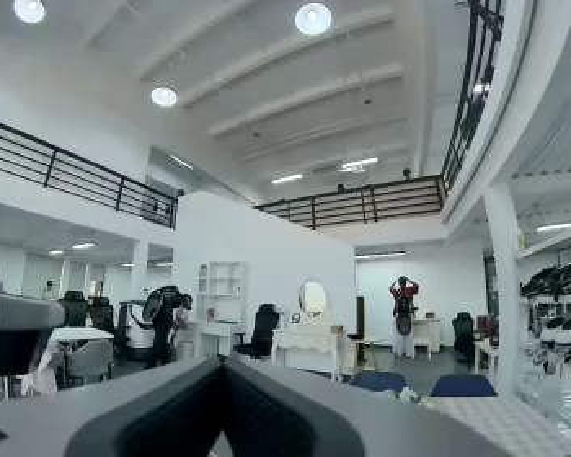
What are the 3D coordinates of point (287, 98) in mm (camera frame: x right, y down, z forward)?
(150, -3181, 5758)

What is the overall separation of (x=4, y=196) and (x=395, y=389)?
18.026 ft

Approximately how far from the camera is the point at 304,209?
6.192 m

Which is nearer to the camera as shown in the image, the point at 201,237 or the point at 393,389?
the point at 393,389

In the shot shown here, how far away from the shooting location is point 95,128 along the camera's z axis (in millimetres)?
3901

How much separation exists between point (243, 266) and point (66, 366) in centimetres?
344.0

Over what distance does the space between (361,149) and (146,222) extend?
243.78 inches

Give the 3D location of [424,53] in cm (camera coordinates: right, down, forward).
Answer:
(235.6, -278.0, 340.9)

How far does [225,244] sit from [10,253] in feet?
16.821

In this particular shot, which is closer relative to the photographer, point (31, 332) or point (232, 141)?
point (31, 332)

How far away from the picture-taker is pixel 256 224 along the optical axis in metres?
4.812

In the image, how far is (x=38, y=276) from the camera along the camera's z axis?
3849 mm

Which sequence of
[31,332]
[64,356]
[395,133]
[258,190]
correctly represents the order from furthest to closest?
[258,190] → [395,133] → [64,356] → [31,332]

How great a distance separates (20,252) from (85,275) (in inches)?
67.44

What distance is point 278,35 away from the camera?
425.0cm

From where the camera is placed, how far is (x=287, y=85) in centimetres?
550.3

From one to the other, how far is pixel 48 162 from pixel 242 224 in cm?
396.8

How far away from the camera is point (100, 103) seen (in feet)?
13.009

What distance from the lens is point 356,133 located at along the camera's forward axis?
6613 mm

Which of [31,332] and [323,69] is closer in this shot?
[31,332]

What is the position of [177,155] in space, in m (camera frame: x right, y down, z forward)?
(-2.726, -1.921, 5.778)

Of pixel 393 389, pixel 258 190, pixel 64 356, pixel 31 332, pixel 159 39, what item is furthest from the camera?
pixel 258 190

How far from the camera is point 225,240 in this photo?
5018 millimetres
